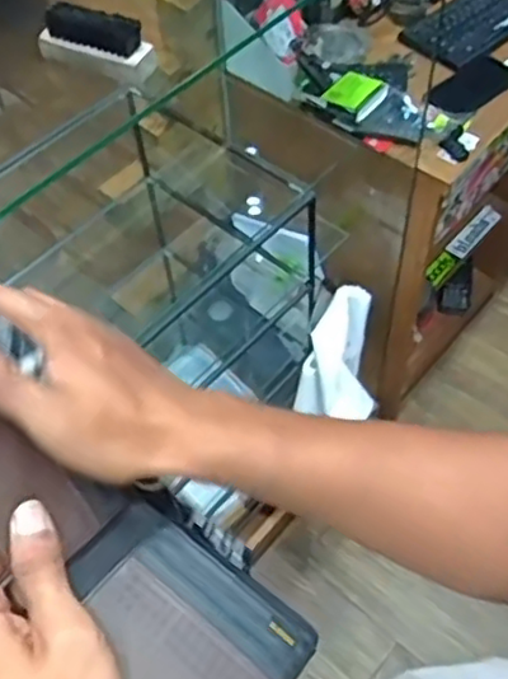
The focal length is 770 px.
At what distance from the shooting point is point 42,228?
81.20 inches

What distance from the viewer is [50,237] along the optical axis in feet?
6.695

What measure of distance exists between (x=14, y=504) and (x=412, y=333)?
1.222m

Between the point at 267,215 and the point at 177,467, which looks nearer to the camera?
the point at 177,467

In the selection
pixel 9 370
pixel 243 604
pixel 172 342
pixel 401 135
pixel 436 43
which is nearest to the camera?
pixel 9 370

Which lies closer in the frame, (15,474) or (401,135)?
(15,474)

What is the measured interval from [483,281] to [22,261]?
3.872ft

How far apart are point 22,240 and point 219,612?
1801 millimetres

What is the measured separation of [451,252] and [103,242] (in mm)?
922

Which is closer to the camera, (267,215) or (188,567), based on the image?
(188,567)

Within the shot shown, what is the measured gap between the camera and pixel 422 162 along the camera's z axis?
114.5 centimetres

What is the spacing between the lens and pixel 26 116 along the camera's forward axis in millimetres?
2159

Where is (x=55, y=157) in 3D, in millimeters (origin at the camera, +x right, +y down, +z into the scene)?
(-579, -532, 2224)

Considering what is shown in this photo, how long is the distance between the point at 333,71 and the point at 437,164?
9.17 inches

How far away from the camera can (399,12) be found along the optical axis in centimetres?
135.5

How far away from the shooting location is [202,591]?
0.398m

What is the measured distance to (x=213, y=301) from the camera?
149.3 centimetres

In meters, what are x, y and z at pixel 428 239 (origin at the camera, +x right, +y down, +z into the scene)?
(0.284, -0.163, 1.247)

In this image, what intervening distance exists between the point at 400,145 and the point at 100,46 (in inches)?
25.20

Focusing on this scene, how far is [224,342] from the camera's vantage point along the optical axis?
1564mm

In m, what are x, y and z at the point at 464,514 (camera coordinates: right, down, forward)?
(0.114, 0.094, 0.428)

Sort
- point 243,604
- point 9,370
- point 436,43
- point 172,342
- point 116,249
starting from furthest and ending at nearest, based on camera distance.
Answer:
point 116,249, point 172,342, point 436,43, point 243,604, point 9,370

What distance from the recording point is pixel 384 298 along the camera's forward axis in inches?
57.05
